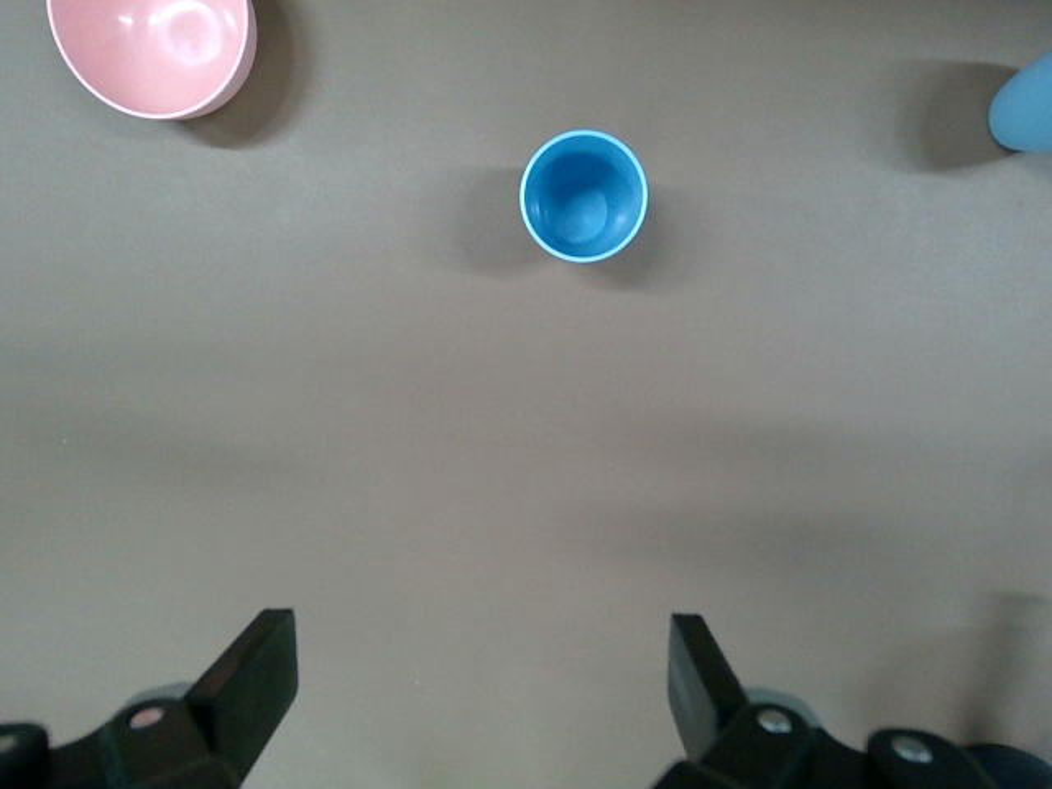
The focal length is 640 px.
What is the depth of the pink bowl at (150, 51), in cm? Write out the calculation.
Actual span ≈ 12.4 cm
Opposite edges: (64, 59), (253, 59)
Apparent span = 253 - 64 = 189 px
Distance from the camera = focal length * actual span / apparent span = 640 * 12.4 / 189 = 42.0 cm
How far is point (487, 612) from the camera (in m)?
0.563
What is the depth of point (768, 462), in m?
0.529
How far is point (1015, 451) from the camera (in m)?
0.522
